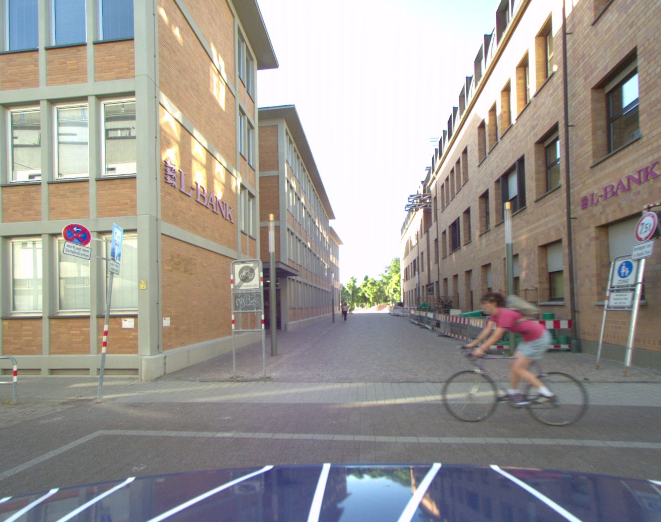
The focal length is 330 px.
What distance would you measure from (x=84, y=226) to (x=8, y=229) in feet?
6.57

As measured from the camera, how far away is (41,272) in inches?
300

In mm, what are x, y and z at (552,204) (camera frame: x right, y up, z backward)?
(7338, 1816, -11216)

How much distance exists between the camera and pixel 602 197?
8847 millimetres

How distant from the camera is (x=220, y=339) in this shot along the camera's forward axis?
1085cm

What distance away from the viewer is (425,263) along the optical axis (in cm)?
3526

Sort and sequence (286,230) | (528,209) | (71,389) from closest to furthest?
1. (71,389)
2. (528,209)
3. (286,230)

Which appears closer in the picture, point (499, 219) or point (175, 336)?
point (175, 336)

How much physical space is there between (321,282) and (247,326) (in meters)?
24.2

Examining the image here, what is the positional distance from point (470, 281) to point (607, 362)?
41.1ft

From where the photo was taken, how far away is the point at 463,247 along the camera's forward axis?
21.3 meters

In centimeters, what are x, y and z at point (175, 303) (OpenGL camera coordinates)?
(-408, -114, -845)

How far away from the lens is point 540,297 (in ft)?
38.4

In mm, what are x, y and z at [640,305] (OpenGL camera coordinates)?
(6123, -912, -6452)

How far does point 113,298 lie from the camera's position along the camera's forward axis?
24.7 feet

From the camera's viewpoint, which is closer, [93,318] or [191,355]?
[93,318]

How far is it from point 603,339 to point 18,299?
14.8m

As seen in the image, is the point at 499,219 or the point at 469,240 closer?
the point at 499,219

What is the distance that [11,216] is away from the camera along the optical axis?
7936 millimetres

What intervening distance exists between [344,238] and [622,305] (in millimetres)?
50253

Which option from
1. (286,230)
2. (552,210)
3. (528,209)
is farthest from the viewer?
(286,230)

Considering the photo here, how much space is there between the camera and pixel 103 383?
713 cm

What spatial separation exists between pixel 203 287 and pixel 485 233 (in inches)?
586
